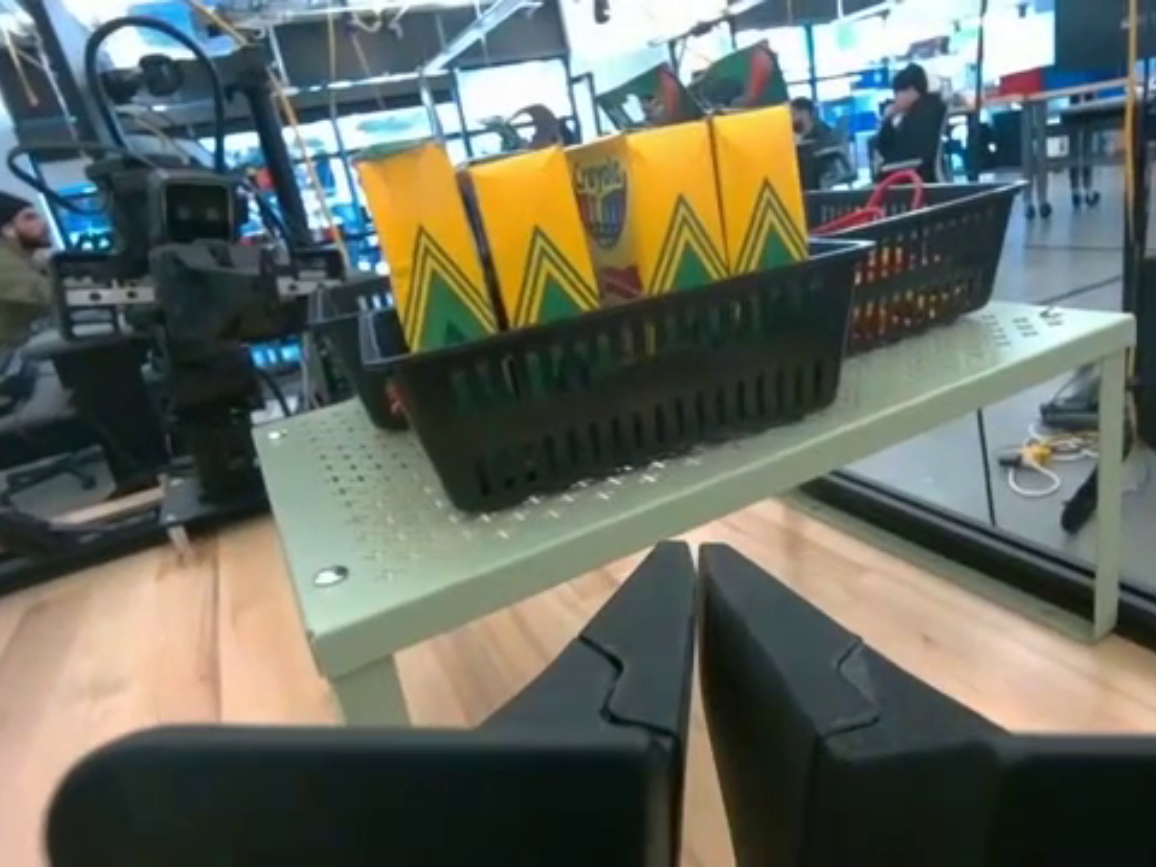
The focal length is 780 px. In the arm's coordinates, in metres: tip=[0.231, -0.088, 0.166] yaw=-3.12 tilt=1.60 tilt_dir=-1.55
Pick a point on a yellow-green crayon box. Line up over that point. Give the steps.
Yellow-green crayon box: at (446, 309)
Spot straight below the gripper: below the picture
Offset right in the picture ~ -0.060 m
Offset up in the picture ~ 0.126 m
Picture right, in the arm's axes = (cos(yaw), sin(yaw)) = (cos(-3.12), sin(-3.12)) = (-1.000, -0.022)
Picture up, in the arm's axes = (-sin(yaw), cos(yaw)) = (0.022, -1.000)
Move = offset right * picture right + offset up * picture up = -0.060 * (-1.000, -0.022) + 0.126 * (0.022, -1.000) = (0.063, -0.125) m
New position = tip + move = (0.231, -0.088) + (0.063, -0.125) = (0.294, -0.213) m
Distance to move = sqrt(0.063**2 + (-0.125)**2) = 0.140 m
Lined up to begin with (within 0.02 m)? 0.140 >= 0.02, so no
